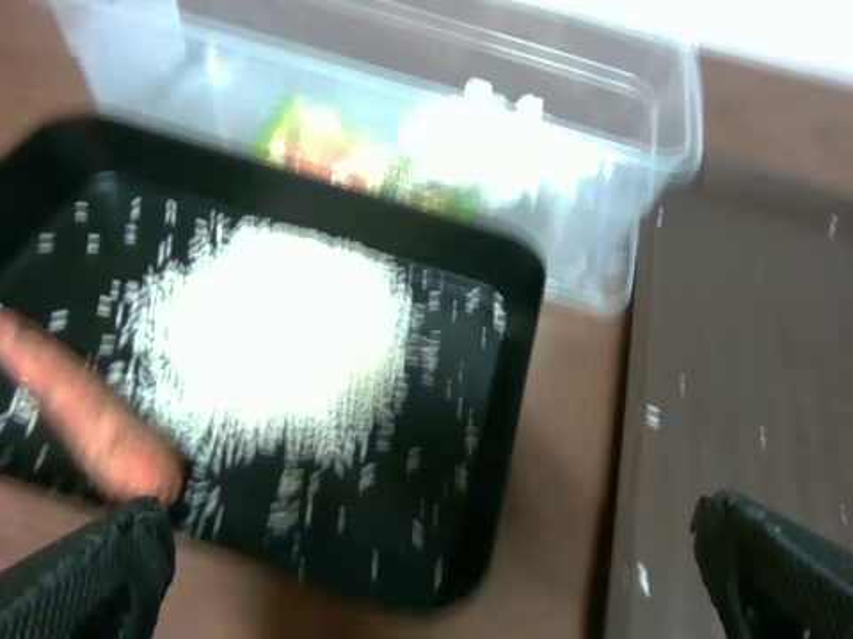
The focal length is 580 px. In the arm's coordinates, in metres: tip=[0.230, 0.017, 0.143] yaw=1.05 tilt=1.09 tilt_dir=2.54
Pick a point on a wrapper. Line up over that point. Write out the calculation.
Wrapper: pixel (324, 142)
Where the gripper would land: below the picture
Offset right in the picture ≈ -0.041 m
Offset up in the picture ≈ 0.220 m
Picture right, in the arm's axes = (cos(yaw), sin(yaw)) = (cos(1.05), sin(1.05)) = (0.498, 0.867)
Picture up, in the arm's axes = (-sin(yaw), cos(yaw)) = (-0.867, 0.498)
Move = offset right × picture right + offset up × picture up = -0.041 × (0.498, 0.867) + 0.220 × (-0.867, 0.498) = (-0.211, 0.074) m
Goal = tip + move = (0.230, 0.017) + (-0.211, 0.074) = (0.019, 0.091) m
Distance to move = √((-0.211)² + 0.074²) = 0.224 m
Lined up before moving (within 0.02 m)? 0.224 ≥ 0.02, so no
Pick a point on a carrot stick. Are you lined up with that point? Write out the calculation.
Carrot stick: pixel (80, 418)
Where the gripper would land: below the picture
Offset right in the picture ≈ -0.118 m
Offset up in the picture ≈ 0.072 m
Picture right, in the arm's axes = (cos(yaw), sin(yaw)) = (cos(1.05), sin(1.05)) = (0.498, 0.867)
Picture up, in the arm's axes = (-sin(yaw), cos(yaw)) = (-0.867, 0.498)
Move = offset right × picture right + offset up × picture up = -0.118 × (0.498, 0.867) + 0.072 × (-0.867, 0.498) = (-0.121, -0.066) m
Goal = tip + move = (0.230, 0.017) + (-0.121, -0.066) = (0.109, -0.049) m
Distance to move = √((-0.121)² + (-0.066)²) = 0.138 m
Lined up (within 0.02 m)? 0.138 ≥ 0.02, so no
